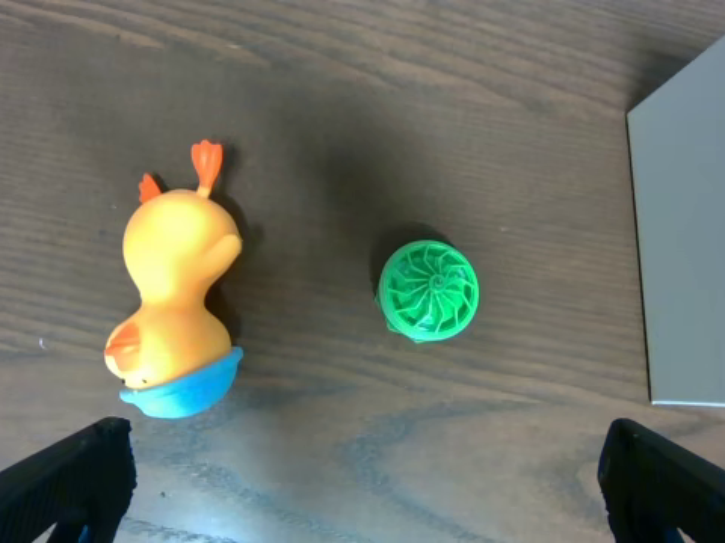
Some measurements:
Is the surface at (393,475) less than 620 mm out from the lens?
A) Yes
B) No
A

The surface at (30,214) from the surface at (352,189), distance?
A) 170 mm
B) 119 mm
A

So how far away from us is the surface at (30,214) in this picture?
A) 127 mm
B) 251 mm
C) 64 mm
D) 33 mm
B

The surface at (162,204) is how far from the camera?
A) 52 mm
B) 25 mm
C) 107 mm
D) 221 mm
D

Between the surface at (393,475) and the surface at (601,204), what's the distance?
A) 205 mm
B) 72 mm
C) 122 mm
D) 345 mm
A

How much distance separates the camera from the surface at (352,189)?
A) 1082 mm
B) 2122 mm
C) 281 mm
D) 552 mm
C

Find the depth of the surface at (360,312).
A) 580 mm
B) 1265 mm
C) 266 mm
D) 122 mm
C

